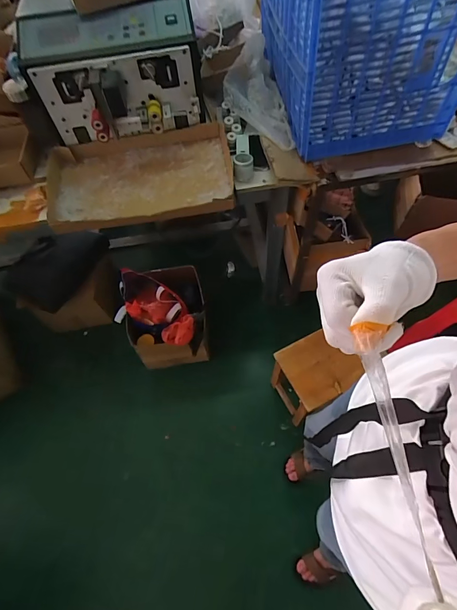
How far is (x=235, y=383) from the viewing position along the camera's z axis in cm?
135.5

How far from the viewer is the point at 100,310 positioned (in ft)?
4.626

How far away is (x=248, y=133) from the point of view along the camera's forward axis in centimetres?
98.3

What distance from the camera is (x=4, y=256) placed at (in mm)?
1486

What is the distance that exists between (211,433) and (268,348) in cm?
41.2

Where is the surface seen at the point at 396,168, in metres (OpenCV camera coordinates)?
(0.469, -0.379, 0.954)

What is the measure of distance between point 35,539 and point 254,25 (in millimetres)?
1881

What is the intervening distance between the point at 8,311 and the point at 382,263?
1356 mm

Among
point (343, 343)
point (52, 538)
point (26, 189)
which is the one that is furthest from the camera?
point (52, 538)

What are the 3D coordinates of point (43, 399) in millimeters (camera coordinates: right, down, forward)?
(-717, 364, 1327)

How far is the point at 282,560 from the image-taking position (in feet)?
3.550

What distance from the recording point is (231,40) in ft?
3.583

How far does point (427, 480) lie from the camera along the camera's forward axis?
0.983ft

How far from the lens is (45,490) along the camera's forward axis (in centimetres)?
122.4

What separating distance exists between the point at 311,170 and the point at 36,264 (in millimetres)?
1045

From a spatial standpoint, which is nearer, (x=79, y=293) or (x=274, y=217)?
(x=274, y=217)

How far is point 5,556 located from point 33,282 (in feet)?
3.053

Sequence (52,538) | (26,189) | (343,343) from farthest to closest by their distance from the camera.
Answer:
(52,538) → (26,189) → (343,343)

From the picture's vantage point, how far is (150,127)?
2.975ft

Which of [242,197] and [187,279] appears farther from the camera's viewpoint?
[187,279]

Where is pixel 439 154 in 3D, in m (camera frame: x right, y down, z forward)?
(0.588, -0.418, 0.956)

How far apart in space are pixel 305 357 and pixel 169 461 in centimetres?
63.9
